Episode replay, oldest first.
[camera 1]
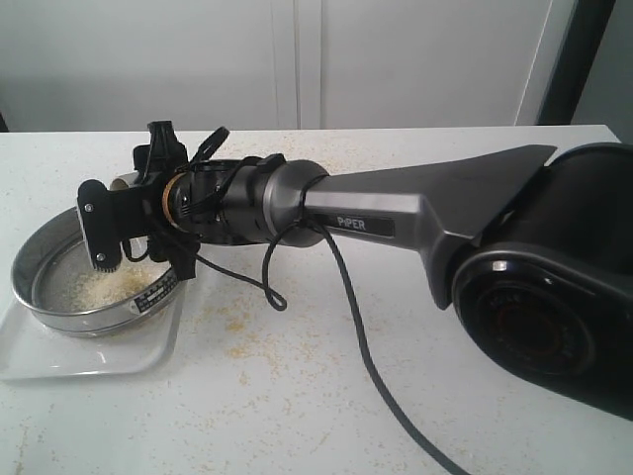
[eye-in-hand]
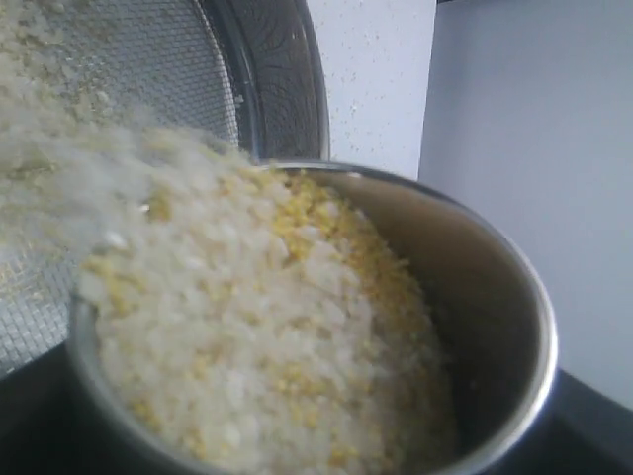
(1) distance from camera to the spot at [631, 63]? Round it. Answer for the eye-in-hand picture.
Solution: 82 cm
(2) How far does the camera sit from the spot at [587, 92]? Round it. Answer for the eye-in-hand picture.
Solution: 85 cm
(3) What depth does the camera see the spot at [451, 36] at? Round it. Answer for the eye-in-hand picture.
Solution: 101 cm
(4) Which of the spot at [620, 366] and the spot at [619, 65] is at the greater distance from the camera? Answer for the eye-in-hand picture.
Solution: the spot at [619, 65]
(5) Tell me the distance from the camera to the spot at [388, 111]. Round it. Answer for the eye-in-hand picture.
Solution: 44 cm
